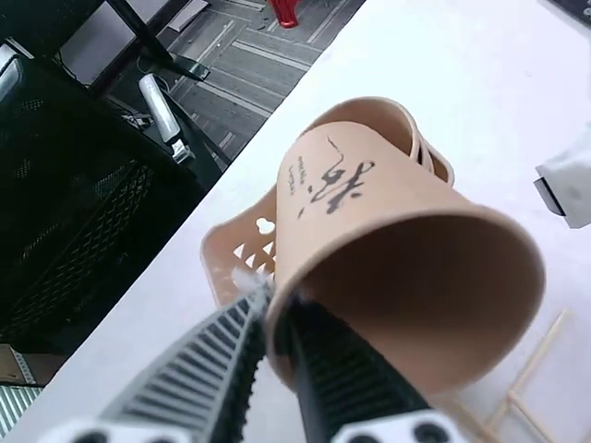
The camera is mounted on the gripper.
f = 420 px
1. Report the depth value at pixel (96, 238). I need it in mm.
Approximately 703 millimetres.
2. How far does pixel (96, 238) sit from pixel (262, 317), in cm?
Approximately 65.9 centimetres.
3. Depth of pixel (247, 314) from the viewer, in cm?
Approximately 12.1 centimetres.
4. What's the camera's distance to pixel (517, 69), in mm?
Approximately 377 millimetres.
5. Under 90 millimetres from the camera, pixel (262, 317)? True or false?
False.
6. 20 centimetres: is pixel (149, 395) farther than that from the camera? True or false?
False.
